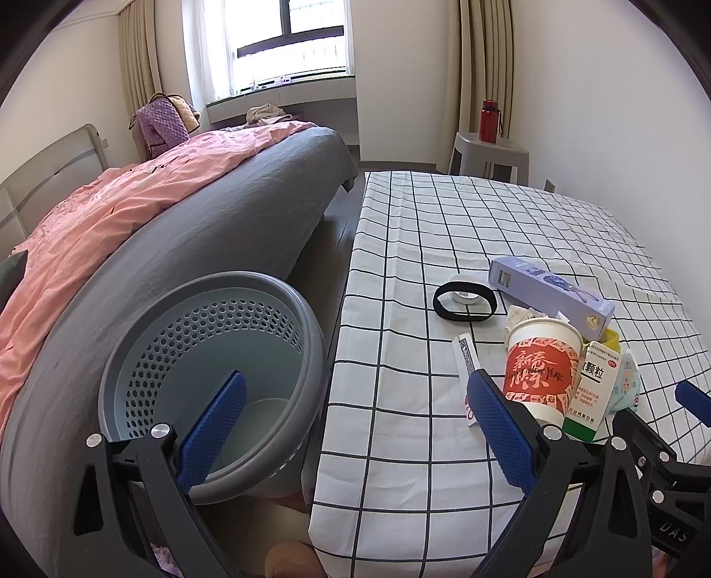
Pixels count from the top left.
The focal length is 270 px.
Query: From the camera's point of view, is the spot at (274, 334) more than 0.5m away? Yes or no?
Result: no
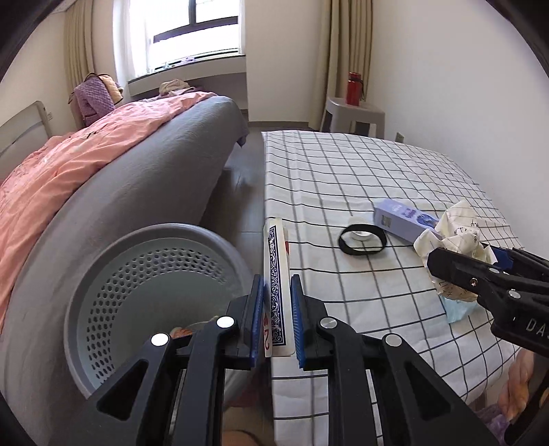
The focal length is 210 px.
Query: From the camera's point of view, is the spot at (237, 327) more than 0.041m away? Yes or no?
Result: yes
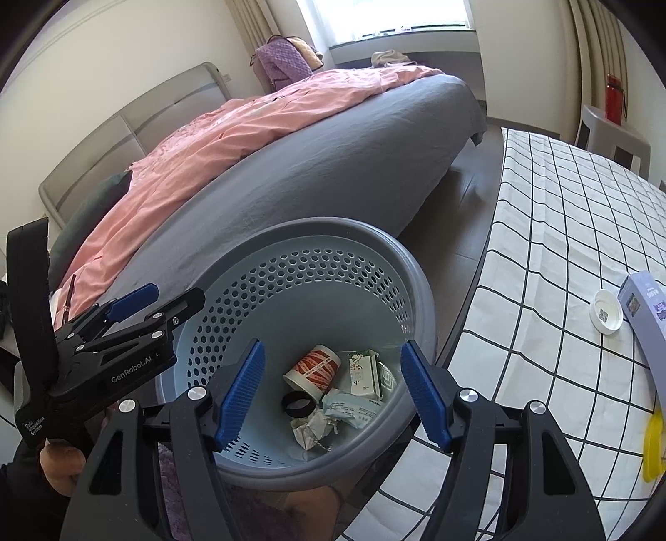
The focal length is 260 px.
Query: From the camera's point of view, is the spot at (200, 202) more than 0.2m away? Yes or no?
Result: yes
